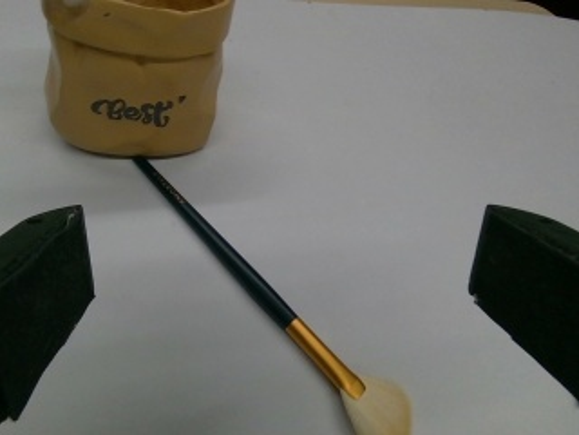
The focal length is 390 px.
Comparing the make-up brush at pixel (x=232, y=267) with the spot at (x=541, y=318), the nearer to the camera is the spot at (x=541, y=318).
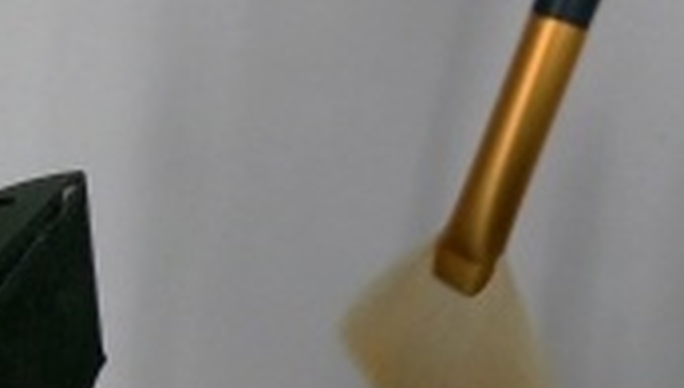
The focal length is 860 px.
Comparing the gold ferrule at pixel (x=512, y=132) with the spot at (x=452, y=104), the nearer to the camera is the gold ferrule at pixel (x=512, y=132).
